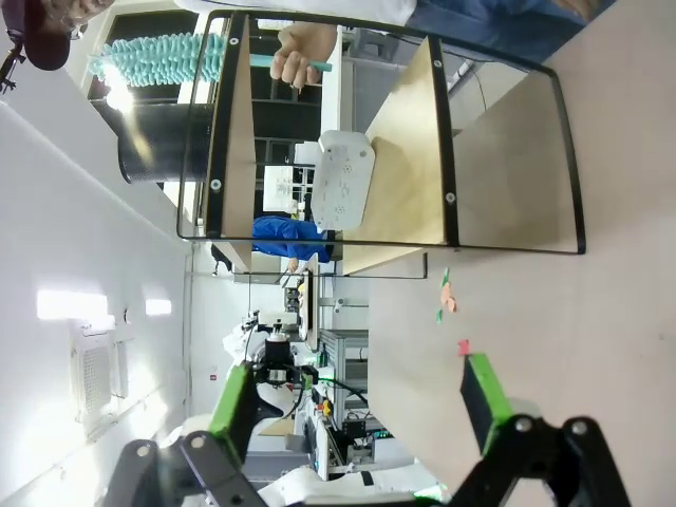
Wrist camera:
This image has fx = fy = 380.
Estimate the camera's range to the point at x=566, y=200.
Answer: 0.34 m
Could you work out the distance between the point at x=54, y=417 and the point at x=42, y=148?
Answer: 1.76 m
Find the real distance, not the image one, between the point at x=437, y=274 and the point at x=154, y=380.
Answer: 4.43 m
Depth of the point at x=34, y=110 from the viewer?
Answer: 1.58 m
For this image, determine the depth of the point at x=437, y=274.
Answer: 0.66 m
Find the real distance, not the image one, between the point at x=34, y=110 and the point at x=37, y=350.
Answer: 1.46 m
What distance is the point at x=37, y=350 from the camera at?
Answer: 1.81 m
